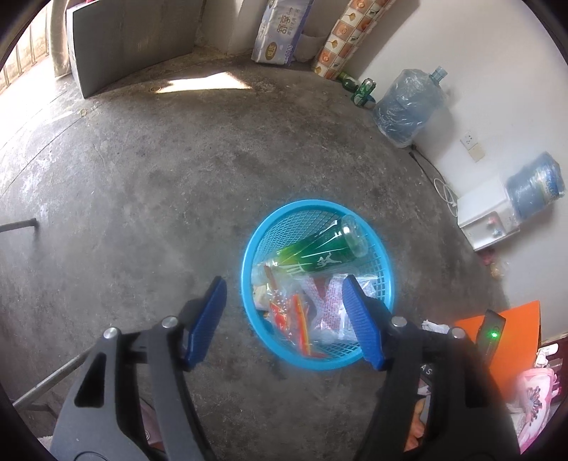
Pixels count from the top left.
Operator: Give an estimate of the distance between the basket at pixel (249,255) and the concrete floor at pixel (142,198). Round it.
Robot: I'd say 0.36 metres.
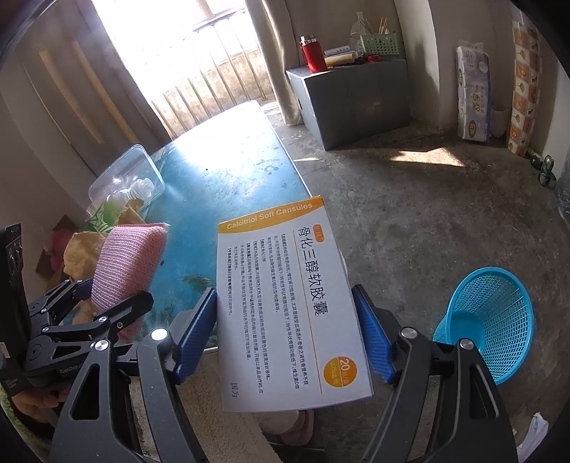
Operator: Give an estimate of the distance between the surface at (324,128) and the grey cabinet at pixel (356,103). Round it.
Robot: I'd say 0.21 metres.
